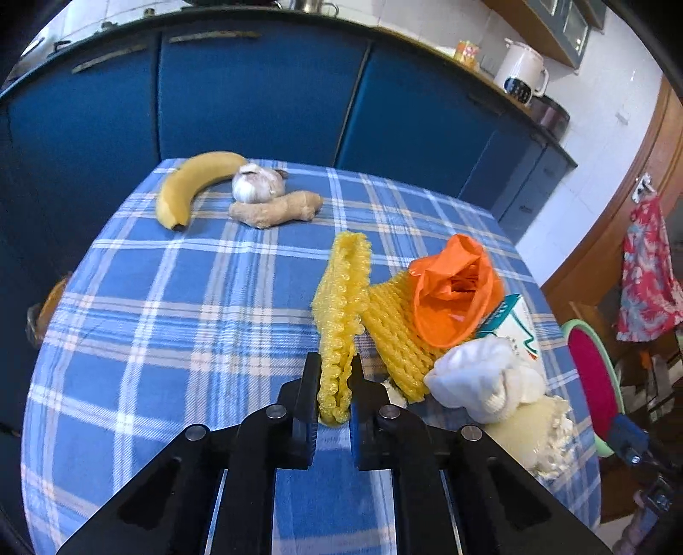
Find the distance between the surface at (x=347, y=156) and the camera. 53.6 cm
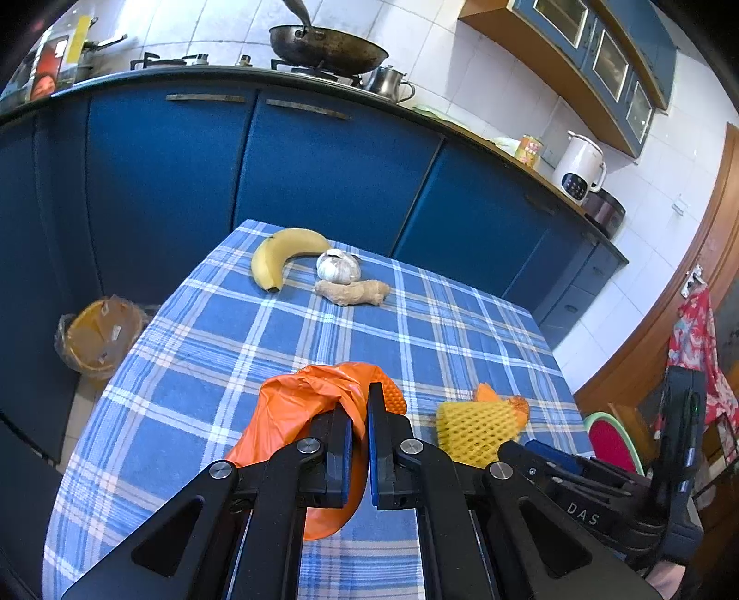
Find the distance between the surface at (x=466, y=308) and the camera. 41.6 cm
